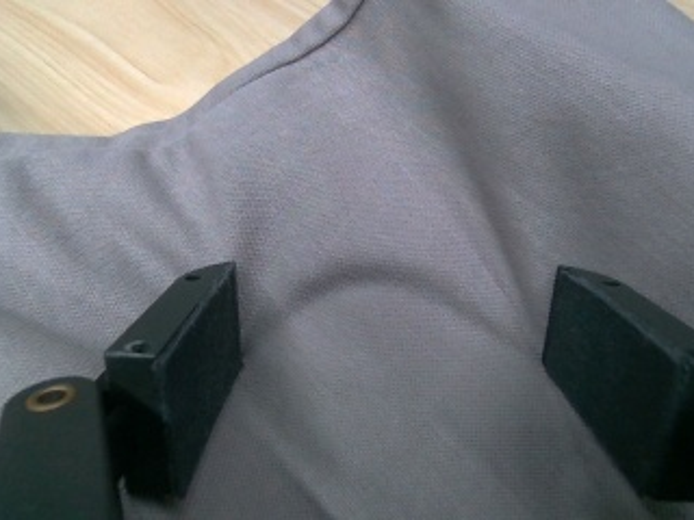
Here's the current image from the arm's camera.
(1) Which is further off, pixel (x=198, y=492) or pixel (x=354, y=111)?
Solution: pixel (x=354, y=111)
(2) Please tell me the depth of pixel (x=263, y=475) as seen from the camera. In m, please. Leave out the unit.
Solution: 0.076
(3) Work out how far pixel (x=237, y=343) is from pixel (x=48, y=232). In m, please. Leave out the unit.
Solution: 0.042
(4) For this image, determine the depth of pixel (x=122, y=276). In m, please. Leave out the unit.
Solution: 0.087
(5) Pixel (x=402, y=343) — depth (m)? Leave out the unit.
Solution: 0.087
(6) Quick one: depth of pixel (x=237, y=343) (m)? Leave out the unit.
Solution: 0.085
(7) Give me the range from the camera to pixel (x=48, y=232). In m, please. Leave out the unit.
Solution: 0.089
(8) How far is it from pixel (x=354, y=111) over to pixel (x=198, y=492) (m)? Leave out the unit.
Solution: 0.078
